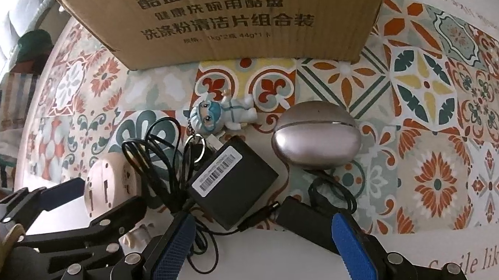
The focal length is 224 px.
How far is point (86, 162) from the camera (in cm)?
19.1
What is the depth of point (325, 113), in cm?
14.7
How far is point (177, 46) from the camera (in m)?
0.164
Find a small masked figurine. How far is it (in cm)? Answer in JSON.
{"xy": [220, 115], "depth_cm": 15.9}
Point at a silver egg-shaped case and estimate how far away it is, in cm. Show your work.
Pixel: (317, 139)
Edge pixels: (272, 135), (361, 135)
Size in pixels = 361 - 272 = 89 px
Actual size ≈ 6.2 cm
Depth = focal length × actual size / size in pixels = 224 × 6.2 / 89 = 15.6 cm
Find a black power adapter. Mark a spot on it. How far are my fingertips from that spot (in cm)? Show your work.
Where the fingertips would meet: pixel (265, 217), depth ≈ 12.9 cm
Black power adapter: pixel (231, 181), depth ≈ 14.1 cm
Ahead = object depth - fingertip depth = 14.1 - 12.9 = 1.2 cm
Right of the fingertips ≈ -2.2 cm
Down from the fingertips ≈ -2.0 cm
Distance = √(ahead² + right² + down²) = √(1.2² + (-2.2)² + (-2.0)²) = 3.2 cm
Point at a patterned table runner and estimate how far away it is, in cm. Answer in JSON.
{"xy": [438, 181], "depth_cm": 15.4}
